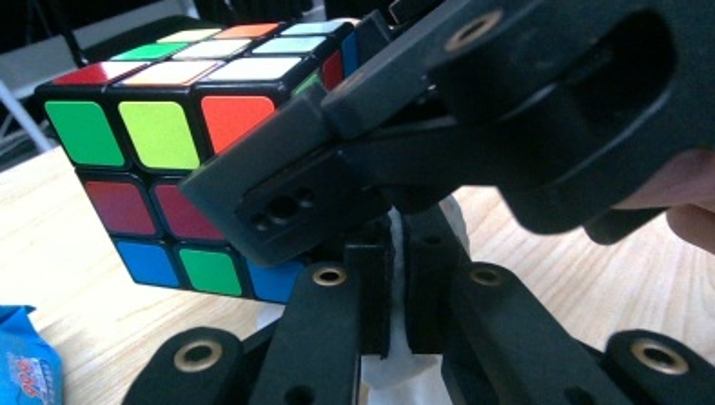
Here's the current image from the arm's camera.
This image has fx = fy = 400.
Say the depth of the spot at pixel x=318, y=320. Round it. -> I'd say 7 centimetres.
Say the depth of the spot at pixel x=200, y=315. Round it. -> I'd say 22 centimetres.
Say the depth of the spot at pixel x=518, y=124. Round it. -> I'd say 3 centimetres.
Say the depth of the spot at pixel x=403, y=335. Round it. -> I'd say 10 centimetres.
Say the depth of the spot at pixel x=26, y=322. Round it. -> I'd say 19 centimetres.
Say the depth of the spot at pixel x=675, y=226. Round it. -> I'd say 8 centimetres.
